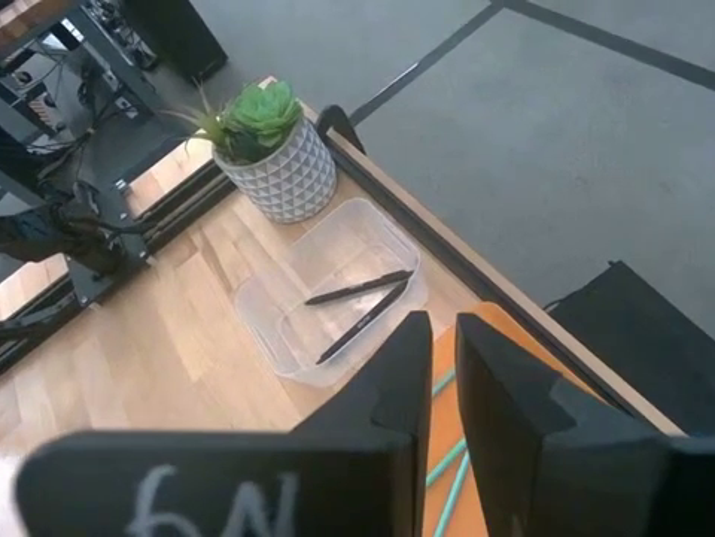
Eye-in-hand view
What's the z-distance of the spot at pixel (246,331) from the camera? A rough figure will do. Roughly 0.6 m from the viewpoint.
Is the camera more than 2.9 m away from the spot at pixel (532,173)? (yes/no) no
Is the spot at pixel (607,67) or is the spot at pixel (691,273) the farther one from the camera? The spot at pixel (607,67) is the more distant one.
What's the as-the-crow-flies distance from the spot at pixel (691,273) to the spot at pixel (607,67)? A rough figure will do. 0.9 m
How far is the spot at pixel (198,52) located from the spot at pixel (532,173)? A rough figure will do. About 1.9 m, straight-line.
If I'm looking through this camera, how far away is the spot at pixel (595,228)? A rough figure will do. Estimated at 1.4 m.
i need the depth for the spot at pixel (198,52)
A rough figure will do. Maybe 2.6 m.
